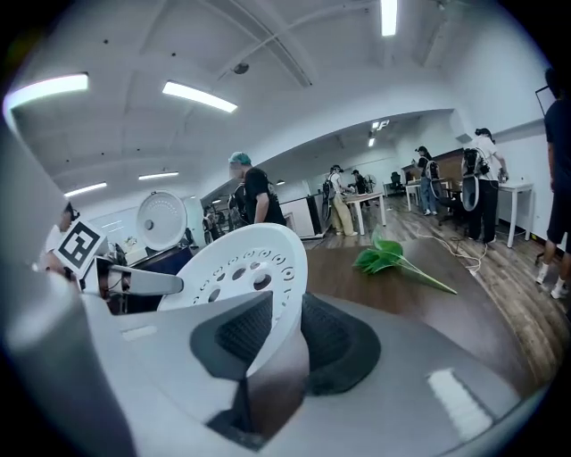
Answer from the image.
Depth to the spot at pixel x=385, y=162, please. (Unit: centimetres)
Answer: 419.4 cm.
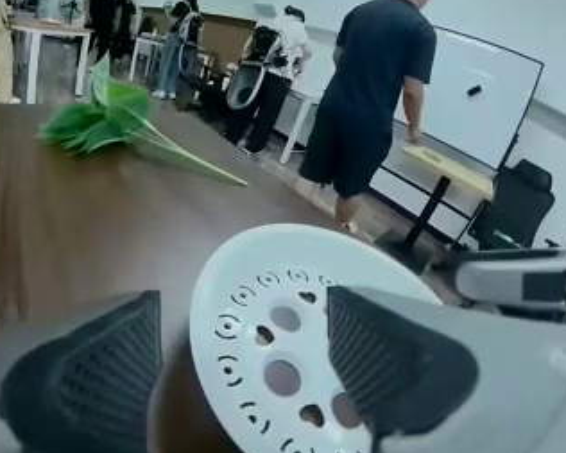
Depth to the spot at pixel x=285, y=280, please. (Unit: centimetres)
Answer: 25.4 cm.
